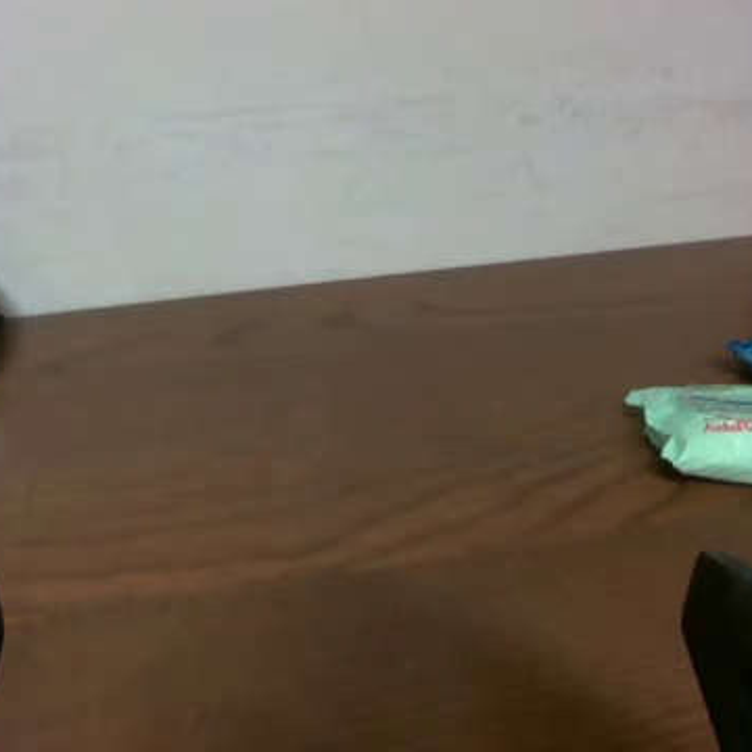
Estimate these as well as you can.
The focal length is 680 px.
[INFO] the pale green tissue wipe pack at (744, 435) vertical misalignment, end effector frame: Down 10.5 cm
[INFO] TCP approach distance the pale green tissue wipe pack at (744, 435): 23.7 cm
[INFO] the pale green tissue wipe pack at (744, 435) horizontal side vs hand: Right
